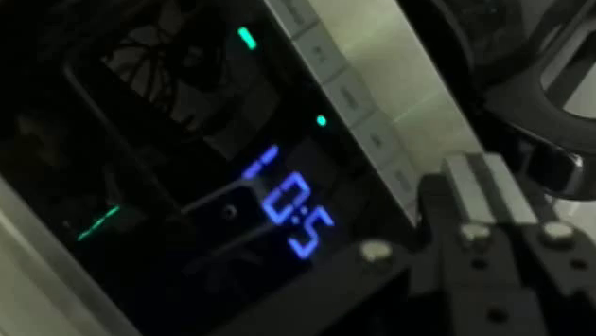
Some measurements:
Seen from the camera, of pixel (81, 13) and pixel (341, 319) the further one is pixel (81, 13).
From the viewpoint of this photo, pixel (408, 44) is 21.7 centimetres away.
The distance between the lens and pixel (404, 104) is 21.6 centimetres.
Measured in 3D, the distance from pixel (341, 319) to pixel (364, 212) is 10.6 centimetres.
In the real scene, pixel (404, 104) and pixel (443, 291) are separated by 11.0 centimetres, point to point.
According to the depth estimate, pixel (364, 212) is 20.9 centimetres from the camera.
